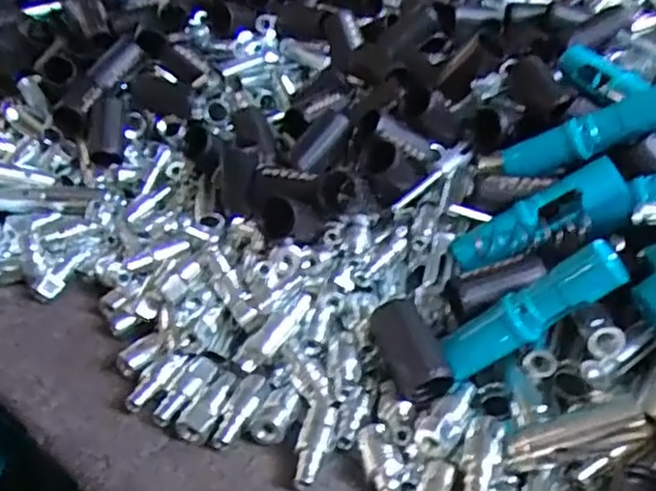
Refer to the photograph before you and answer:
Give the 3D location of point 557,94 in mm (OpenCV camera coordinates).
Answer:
(199, -131, 570)

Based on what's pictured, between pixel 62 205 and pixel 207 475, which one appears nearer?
pixel 207 475

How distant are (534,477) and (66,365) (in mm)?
332

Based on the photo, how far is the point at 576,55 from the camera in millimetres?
567

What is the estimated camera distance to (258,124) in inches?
23.57

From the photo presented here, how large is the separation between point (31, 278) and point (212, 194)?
0.17m

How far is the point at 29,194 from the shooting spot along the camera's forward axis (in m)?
0.63

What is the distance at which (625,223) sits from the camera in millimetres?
448

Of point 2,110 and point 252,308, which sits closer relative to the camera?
point 252,308

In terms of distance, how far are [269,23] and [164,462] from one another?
477 mm

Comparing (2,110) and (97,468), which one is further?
(2,110)

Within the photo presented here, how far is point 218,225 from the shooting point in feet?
1.85

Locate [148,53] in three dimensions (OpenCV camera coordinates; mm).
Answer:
(-189, -202, 692)

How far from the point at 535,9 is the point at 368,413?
1.537ft

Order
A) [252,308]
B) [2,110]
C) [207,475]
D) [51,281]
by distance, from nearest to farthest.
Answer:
1. [207,475]
2. [252,308]
3. [51,281]
4. [2,110]

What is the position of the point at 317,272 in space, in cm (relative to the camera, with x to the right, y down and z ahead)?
(-0.7, 2.0, 48.5)

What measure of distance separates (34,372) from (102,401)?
0.217 ft

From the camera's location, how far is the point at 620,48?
0.59 meters

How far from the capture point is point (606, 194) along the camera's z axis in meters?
0.44

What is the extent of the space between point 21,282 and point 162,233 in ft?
0.44

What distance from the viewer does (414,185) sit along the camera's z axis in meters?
0.54

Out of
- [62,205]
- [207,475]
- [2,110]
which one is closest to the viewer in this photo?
[207,475]

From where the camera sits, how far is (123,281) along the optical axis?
52.1 cm
